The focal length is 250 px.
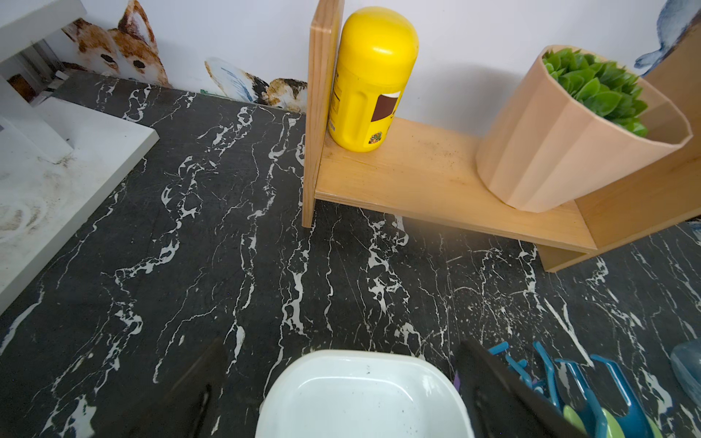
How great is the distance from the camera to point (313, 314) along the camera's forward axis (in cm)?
26.6

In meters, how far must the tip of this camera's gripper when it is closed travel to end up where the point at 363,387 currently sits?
0.178

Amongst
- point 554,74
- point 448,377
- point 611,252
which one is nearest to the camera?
point 554,74

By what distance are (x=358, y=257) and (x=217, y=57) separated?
362 millimetres

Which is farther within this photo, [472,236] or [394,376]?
[472,236]

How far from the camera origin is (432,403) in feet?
0.699

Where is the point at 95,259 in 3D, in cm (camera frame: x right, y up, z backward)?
(-25.8, -4.5, -25.4)

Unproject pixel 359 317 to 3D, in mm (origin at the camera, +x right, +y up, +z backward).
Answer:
(17, -108, -272)

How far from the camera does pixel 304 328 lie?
0.845ft

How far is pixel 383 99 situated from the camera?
0.231 meters

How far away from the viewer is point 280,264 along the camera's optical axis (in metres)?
0.286

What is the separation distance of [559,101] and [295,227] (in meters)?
0.281

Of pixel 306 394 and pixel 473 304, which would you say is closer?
pixel 306 394

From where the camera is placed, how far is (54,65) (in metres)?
0.371

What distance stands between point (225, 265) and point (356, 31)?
25.4cm

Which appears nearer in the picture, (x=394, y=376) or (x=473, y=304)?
(x=394, y=376)

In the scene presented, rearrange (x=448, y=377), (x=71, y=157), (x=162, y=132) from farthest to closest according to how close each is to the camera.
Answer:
(x=162, y=132)
(x=71, y=157)
(x=448, y=377)

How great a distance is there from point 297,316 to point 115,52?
1.541ft

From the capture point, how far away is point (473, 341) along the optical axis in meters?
0.087

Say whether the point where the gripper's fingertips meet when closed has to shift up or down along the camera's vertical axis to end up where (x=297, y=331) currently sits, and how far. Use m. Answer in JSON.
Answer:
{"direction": "down", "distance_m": 0.065}

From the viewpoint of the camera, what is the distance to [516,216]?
0.927 ft

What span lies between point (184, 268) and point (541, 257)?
465 millimetres

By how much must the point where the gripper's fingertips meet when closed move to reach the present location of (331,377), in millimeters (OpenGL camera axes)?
(-11, -95, -137)

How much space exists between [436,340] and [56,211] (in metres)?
0.428

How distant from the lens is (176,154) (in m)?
0.334

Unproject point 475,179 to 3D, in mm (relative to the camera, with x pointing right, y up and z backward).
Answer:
(162, 40, -300)

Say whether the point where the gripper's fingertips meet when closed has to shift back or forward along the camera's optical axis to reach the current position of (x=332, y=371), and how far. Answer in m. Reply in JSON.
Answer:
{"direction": "forward", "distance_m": 0.129}
